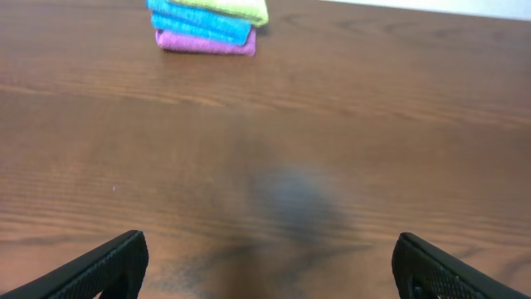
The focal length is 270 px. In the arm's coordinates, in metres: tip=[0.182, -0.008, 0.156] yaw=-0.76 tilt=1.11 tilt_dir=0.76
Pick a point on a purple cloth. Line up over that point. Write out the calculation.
Purple cloth: pixel (174, 41)
Going straight down, the gripper lands: below the image
Offset right in the image ≈ -0.128 m
Offset up in the image ≈ 0.341 m
Image right, in the arm's axes = (cos(yaw), sin(yaw)) = (cos(-0.76), sin(-0.76)) = (0.725, -0.689)
Image up, in the arm's axes = (-sin(yaw), cos(yaw)) = (0.689, 0.725)
Move = offset right × image right + offset up × image up = -0.128 × (0.725, -0.689) + 0.341 × (0.689, 0.725) = (0.142, 0.335) m
Target = tip + move = (0.182, -0.008) + (0.142, 0.335) = (0.324, 0.327) m
Distance to move = √(0.142² + 0.335²) = 0.364 m
Lined up to begin with (within 0.02 m)? 0.364 ≥ 0.02, so no
